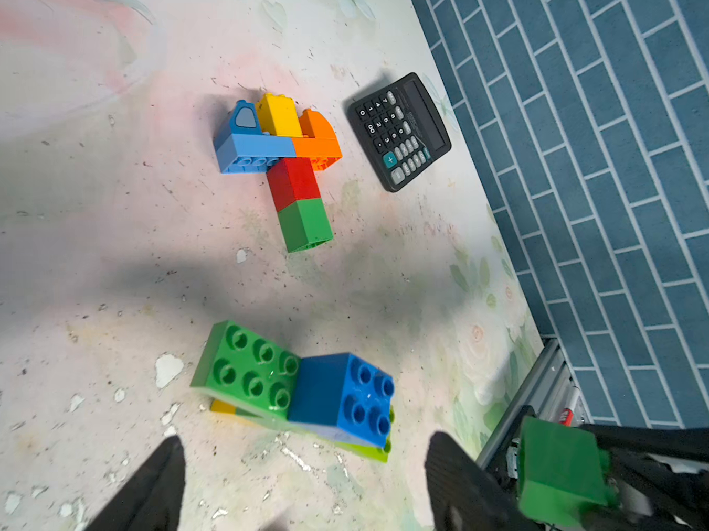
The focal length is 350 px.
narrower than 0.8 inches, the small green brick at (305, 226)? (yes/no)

No.

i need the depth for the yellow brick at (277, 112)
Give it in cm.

The camera is 32 centimeters from the yellow brick at (277, 112).

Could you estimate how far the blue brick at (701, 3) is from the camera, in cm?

The depth is 47 centimeters.

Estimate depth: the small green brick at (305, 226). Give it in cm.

Maybe 31 centimeters.

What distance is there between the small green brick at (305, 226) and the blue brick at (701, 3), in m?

I'd say 0.62 meters.

